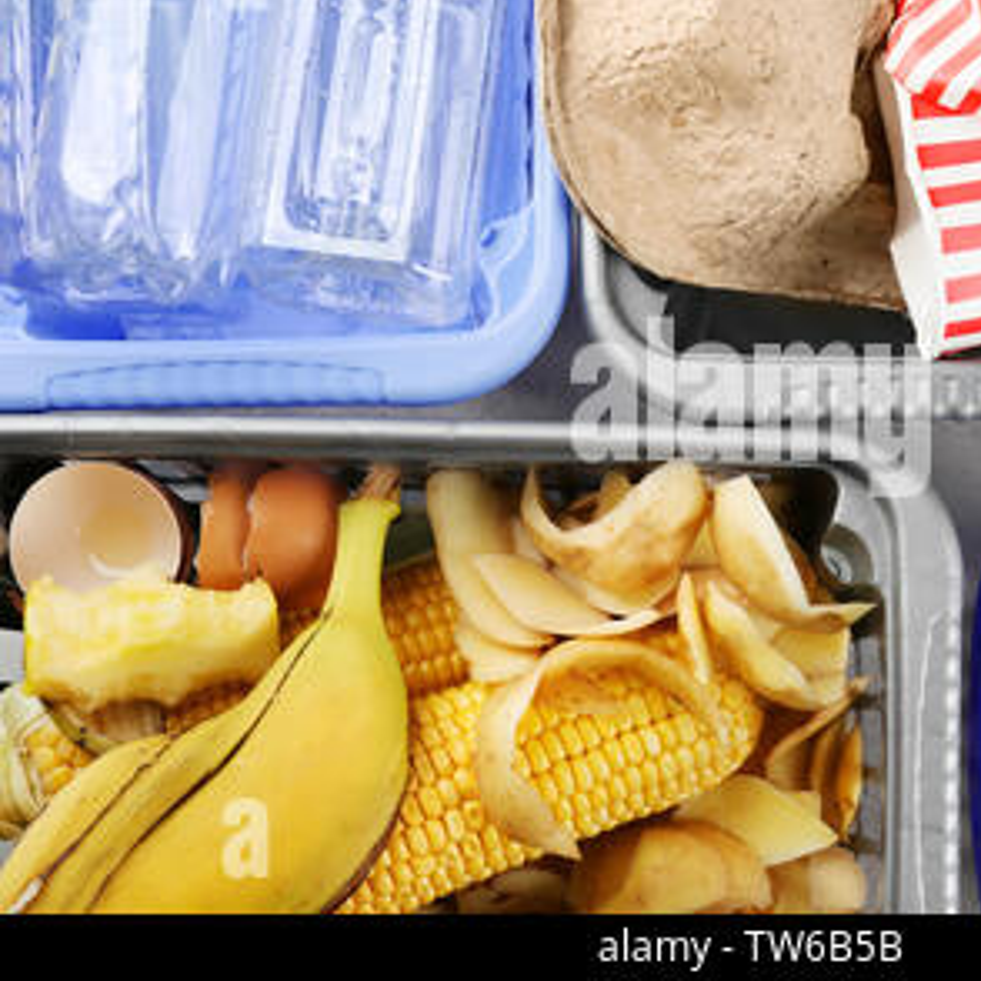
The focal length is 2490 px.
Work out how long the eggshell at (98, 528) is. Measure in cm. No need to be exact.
4 centimeters
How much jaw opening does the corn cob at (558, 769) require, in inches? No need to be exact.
2 inches
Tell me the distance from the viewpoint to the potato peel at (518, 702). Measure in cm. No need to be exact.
61 centimeters
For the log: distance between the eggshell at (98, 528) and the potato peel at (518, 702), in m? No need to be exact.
0.12 meters
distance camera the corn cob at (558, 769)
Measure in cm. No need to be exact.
61 centimeters
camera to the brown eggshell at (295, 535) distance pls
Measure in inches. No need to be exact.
24 inches
